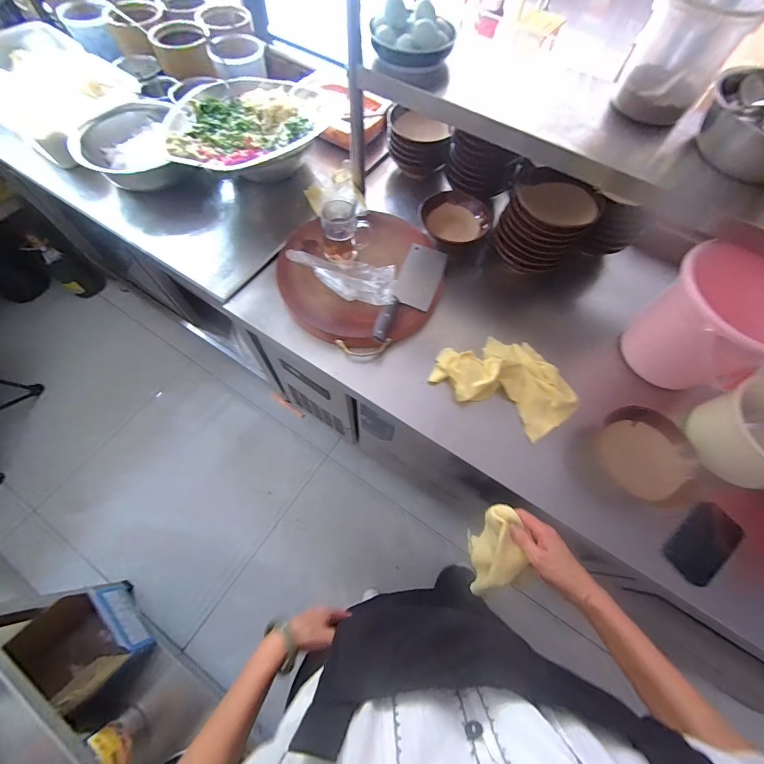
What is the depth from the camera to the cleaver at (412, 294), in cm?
76.3
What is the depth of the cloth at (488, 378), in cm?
71.3
